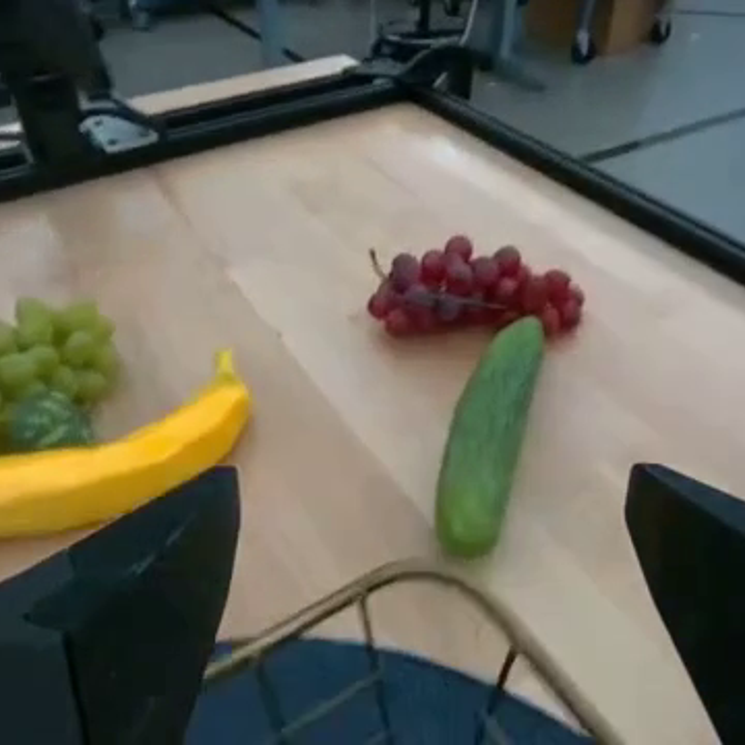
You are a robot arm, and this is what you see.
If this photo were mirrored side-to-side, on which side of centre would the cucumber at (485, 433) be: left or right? left
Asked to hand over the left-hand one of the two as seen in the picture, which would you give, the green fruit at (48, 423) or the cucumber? the green fruit
